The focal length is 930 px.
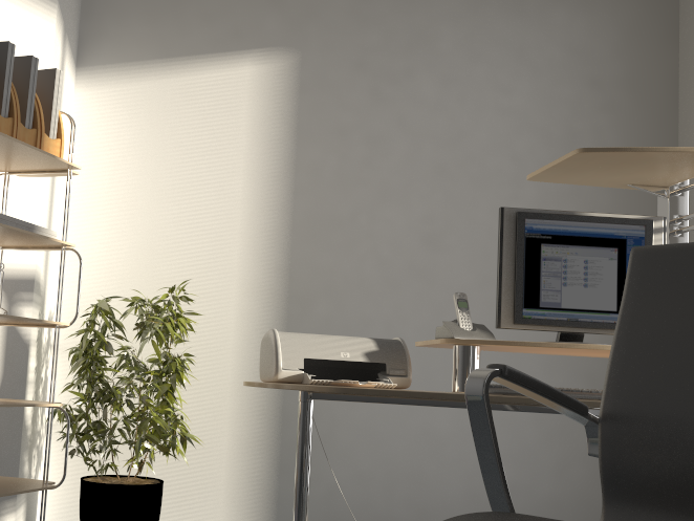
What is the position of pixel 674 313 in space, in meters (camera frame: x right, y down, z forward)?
(0.61, 0.10, 1.79)

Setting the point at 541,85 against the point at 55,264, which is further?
the point at 541,85

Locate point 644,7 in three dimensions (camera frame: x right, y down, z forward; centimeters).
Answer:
(151, -129, 490)

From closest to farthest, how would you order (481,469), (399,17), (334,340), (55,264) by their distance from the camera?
1. (481,469)
2. (334,340)
3. (55,264)
4. (399,17)

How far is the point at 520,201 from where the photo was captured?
4.64m

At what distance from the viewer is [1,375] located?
3171 mm

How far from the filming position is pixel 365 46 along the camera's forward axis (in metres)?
4.58

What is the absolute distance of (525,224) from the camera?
2.90 metres

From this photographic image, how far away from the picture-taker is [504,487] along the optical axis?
1573 mm

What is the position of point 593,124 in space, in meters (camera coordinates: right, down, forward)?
(1.23, -0.68, 4.77)

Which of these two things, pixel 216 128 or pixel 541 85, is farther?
pixel 541 85

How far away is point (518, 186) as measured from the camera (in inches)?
183

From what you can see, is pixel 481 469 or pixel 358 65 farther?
pixel 358 65

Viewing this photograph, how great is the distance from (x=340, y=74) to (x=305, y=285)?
1.04 metres

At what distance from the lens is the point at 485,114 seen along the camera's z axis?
4659 mm

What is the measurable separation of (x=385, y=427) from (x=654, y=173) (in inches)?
73.7

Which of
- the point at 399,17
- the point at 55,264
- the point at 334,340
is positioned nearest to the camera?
the point at 334,340

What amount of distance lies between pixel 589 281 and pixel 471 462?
1777mm

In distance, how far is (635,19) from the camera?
4.88 metres

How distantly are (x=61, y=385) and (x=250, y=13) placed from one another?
197cm

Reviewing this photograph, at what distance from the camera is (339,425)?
4.33 meters

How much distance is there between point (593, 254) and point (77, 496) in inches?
98.5

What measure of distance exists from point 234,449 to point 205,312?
639 mm
